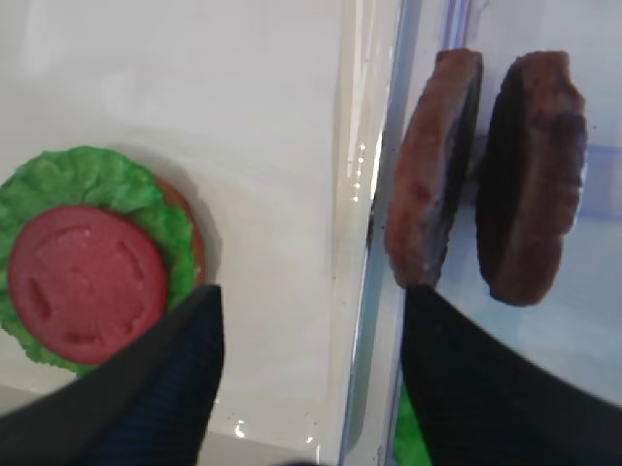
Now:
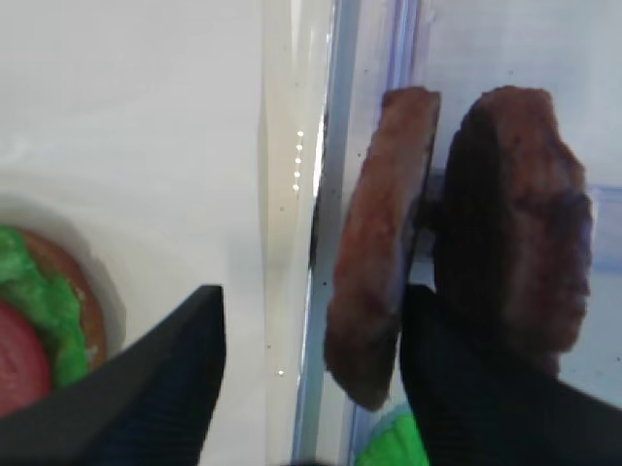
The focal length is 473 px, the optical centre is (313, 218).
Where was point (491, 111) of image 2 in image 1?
[521, 67]
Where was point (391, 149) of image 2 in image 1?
[440, 87]
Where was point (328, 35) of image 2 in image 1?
[396, 21]
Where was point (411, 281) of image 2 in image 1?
[457, 227]
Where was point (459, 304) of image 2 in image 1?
[492, 226]
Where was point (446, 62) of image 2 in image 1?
[493, 42]
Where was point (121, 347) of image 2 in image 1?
[216, 273]
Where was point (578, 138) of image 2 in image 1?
[607, 107]
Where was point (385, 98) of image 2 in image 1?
[439, 56]
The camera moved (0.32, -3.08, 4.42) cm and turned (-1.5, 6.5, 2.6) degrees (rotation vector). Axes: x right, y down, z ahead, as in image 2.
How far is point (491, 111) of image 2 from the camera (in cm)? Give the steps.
Match in image 1: (521, 67)
Lens distortion: small
With the camera's turn undone = (521, 67) rotated by (1.5, -6.5, -2.6) degrees = (454, 52)
Parallax in y = 52 - 111 = -59 px
Pixels from centre = 52 - 218 = -166 px
Depth = (focal length * move down - pixels from centre * move ahead) / parallax = (473 * (-3.08) - (-166) * 4.42) / (-59) = (-1456.84 - (-733.72)) / (-59) = -723.12 / (-59) = 12.3 cm
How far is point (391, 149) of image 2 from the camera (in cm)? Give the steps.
Match in image 1: (440, 87)
Lens distortion: small
With the camera's turn undone = (440, 87) rotated by (1.5, -6.5, -2.6) degrees = (379, 72)
Parallax in y = 72 - 149 = -77 px
Pixels from centre = 72 - 218 = -146 px
Depth = (focal length * move down - pixels from centre * move ahead) / parallax = (473 * (-3.08) - (-146) * 4.42) / (-77) = (-1456.84 - (-645.32)) / (-77) = -811.52 / (-77) = 10.5 cm
